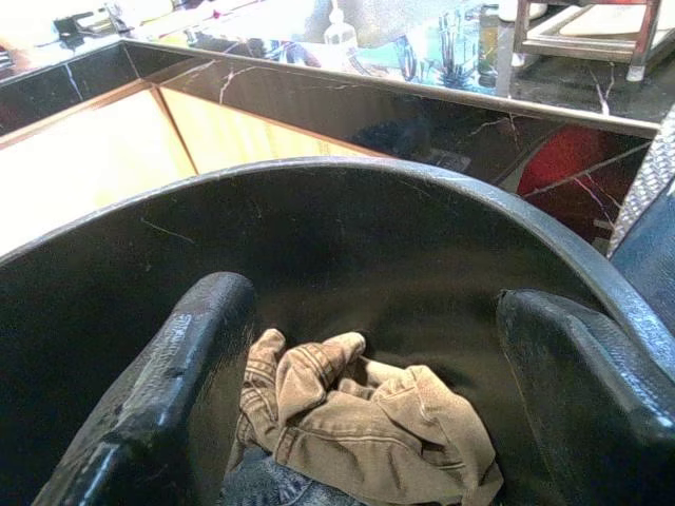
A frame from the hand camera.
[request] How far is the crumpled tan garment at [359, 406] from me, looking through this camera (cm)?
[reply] approx. 23.9cm
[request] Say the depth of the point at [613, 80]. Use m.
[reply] approx. 0.350m
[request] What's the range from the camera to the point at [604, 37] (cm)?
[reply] approx. 36.2cm
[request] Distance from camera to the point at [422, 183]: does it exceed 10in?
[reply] no
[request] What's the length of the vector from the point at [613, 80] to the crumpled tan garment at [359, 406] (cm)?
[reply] approx. 33.0cm
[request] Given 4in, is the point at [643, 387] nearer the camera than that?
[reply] yes
